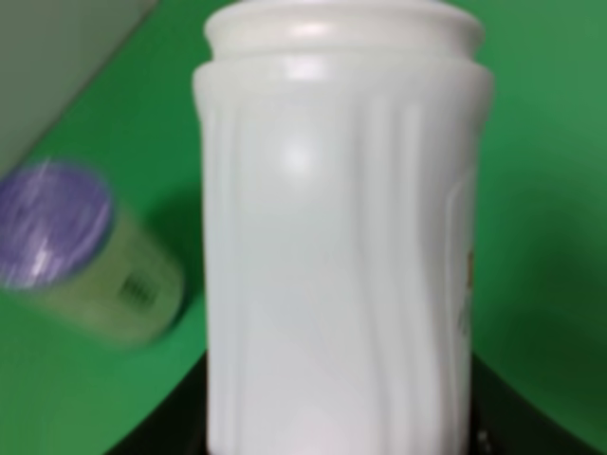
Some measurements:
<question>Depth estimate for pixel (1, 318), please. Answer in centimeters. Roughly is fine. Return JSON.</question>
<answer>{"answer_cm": 37}</answer>
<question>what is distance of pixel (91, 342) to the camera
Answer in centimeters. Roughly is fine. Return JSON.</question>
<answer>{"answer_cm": 35}</answer>
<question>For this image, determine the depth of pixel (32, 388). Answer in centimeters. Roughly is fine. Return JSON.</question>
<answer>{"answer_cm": 34}</answer>
